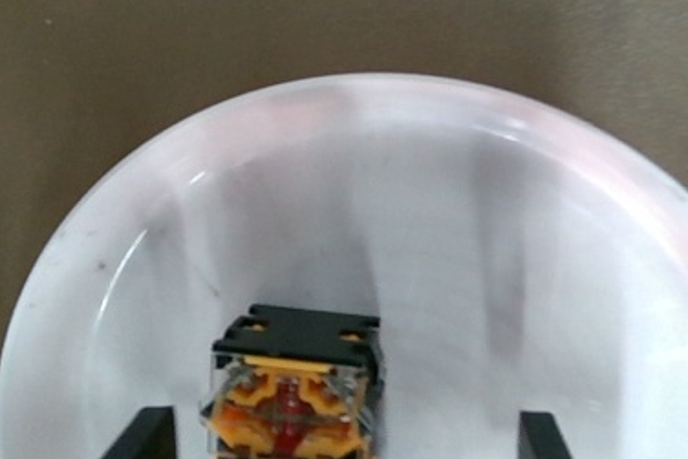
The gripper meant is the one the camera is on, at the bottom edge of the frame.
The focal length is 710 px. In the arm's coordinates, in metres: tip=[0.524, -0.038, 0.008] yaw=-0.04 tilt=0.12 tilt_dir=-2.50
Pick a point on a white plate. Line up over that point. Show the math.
White plate: at (538, 271)
Spot straight below the gripper: (353, 439)
Gap right in the image ≈ 0.042 m
Gap up in the image ≈ 0.039 m
Image right, in the arm's axes = (cos(yaw), sin(yaw)) = (cos(-0.04), sin(-0.04)) = (0.999, -0.040)
Image up, in the arm's axes = (-sin(yaw), cos(yaw)) = (0.040, 0.999)
Move = gap right × image right + gap up × image up = 0.042 × (0.999, -0.040) + 0.039 × (0.040, 0.999) = (0.044, 0.037) m
New position = tip + move = (0.524, -0.038) + (0.044, 0.037) = (0.568, -0.001) m
Distance to move = √(0.044² + 0.037²) = 0.057 m
Lined up already (within 0.02 m)? 0.057 ≥ 0.02, so no
